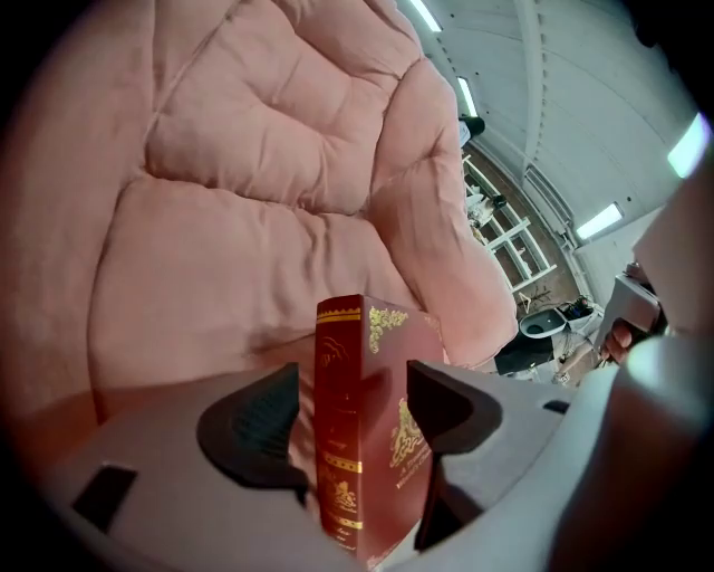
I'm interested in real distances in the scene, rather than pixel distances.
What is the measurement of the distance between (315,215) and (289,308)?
181mm

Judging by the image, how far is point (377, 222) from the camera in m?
0.322

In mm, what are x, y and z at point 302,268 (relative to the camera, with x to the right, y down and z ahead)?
(-66, -17, 205)

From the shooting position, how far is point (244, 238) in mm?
154

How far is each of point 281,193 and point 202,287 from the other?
0.183m

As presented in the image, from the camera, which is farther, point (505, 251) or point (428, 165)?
point (505, 251)

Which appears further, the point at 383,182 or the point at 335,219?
the point at 383,182

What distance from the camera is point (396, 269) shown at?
0.294 meters

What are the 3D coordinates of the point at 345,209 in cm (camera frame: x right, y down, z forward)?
(-1.9, -13.9, 30.5)

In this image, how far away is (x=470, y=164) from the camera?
302.8 centimetres

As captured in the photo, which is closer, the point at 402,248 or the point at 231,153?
the point at 231,153

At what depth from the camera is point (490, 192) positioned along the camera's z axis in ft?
9.662

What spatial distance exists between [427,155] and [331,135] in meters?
0.203

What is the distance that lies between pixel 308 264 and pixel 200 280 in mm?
127

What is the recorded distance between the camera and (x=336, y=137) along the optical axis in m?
0.240

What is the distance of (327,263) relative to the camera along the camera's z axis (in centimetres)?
23.3

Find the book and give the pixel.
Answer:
[364, 425]

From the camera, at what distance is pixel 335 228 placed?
26.8cm
